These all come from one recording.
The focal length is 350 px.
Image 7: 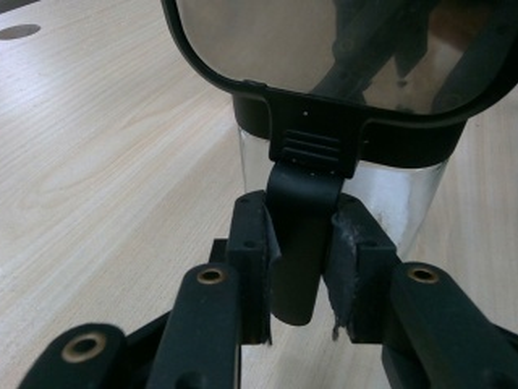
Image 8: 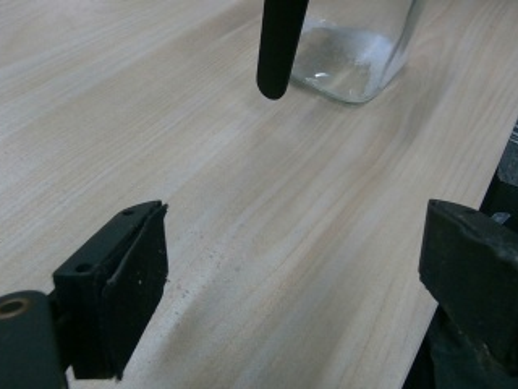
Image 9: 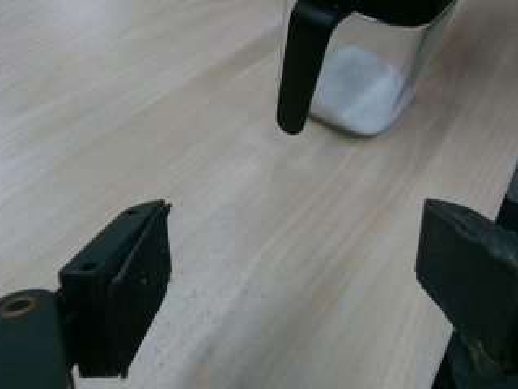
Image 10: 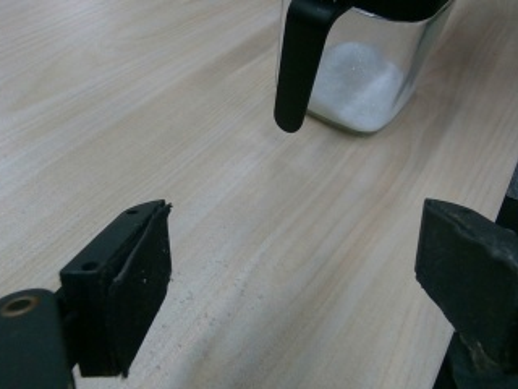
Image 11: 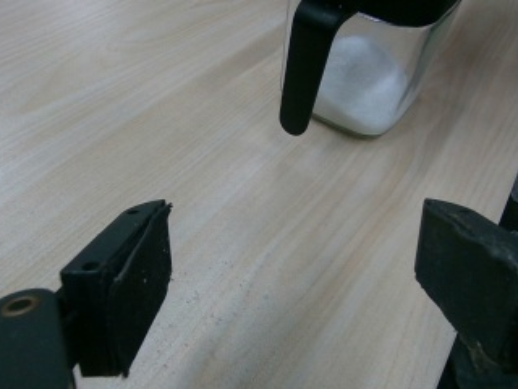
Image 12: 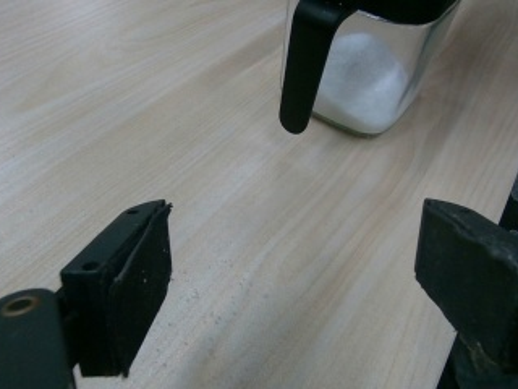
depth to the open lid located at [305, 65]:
145mm
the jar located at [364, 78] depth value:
169mm
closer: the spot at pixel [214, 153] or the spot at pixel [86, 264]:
the spot at pixel [86, 264]
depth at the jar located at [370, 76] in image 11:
167mm
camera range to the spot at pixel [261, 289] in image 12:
141mm
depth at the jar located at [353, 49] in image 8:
217mm
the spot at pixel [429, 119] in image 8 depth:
188mm
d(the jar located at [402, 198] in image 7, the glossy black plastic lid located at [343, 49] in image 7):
44mm
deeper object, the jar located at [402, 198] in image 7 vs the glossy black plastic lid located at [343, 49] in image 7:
the jar
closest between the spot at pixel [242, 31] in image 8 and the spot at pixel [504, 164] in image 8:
the spot at pixel [242, 31] in image 8
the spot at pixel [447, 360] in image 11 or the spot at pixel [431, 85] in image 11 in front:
the spot at pixel [447, 360] in image 11
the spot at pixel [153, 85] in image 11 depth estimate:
221mm
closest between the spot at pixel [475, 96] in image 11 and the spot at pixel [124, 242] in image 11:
the spot at pixel [124, 242] in image 11
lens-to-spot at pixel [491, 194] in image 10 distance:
175mm
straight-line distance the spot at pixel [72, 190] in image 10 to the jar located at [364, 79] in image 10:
149mm
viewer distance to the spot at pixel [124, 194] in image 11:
168mm
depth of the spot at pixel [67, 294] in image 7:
152mm
